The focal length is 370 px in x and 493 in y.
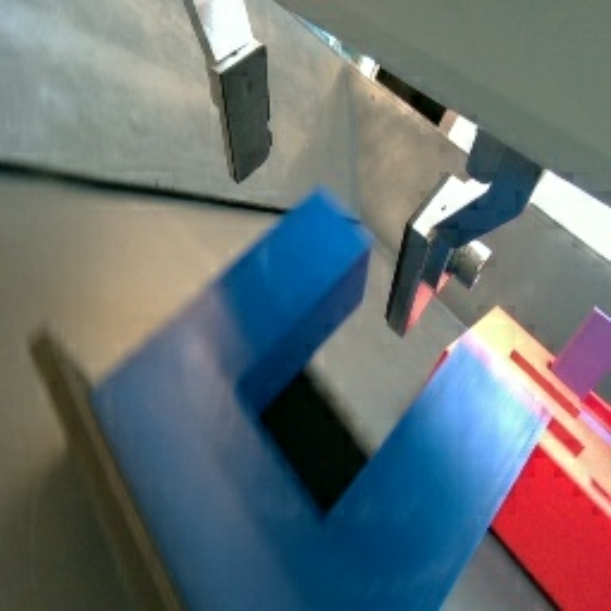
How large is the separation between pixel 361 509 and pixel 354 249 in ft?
0.223

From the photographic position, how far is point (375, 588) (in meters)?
0.090

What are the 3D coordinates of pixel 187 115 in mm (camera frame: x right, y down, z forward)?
(-98, -125, 327)

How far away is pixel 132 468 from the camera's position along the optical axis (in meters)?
0.104

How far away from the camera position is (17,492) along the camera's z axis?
116mm

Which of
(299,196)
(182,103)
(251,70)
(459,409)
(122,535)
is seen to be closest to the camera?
(122,535)

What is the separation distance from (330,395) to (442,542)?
6.1cm

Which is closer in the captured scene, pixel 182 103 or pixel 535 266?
pixel 182 103

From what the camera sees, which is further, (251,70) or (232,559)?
(251,70)

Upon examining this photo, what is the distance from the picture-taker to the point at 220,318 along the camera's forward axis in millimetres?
124

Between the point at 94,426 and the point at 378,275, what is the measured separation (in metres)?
0.393

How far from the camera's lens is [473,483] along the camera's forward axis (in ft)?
0.329

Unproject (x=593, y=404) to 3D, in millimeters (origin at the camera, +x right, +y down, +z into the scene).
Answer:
(292, 74, 366)

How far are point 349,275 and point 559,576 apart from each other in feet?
0.632

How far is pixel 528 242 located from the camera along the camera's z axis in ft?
1.560

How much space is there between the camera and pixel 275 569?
0.092 metres

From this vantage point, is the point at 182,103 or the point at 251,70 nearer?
the point at 251,70

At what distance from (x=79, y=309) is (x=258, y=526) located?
0.438ft

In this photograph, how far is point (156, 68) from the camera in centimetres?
30.5

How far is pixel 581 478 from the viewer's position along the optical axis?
20.7 centimetres

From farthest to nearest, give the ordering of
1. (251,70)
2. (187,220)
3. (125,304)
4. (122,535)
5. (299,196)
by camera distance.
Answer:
(299,196)
(187,220)
(125,304)
(251,70)
(122,535)

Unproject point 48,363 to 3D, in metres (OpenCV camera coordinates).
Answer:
(-0.073, 0.013, 0.107)

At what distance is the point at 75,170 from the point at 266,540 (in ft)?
0.763
